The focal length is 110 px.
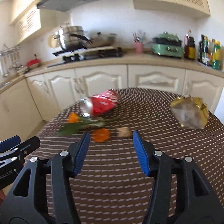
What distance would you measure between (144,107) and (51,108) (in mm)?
1130

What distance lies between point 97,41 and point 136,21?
0.547 m

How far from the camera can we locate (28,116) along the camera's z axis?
106.3cm

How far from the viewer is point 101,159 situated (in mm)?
189

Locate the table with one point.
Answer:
[196,163]

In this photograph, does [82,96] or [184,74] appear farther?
[82,96]

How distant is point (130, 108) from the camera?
31.2 cm

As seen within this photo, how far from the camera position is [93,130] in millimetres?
252

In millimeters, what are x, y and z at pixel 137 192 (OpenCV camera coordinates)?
(40, 127, 128)

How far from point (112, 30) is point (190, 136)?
122.4 cm

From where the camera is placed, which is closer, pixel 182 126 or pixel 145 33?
pixel 182 126

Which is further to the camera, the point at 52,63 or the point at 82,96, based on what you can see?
the point at 52,63

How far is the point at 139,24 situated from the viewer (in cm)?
81.4

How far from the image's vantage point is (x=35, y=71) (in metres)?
0.852

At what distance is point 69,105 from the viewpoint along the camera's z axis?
997mm

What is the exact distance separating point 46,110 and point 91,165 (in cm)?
128.1

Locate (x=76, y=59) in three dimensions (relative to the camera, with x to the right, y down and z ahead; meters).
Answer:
(-0.306, -0.451, 0.801)

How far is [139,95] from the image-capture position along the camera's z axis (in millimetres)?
371
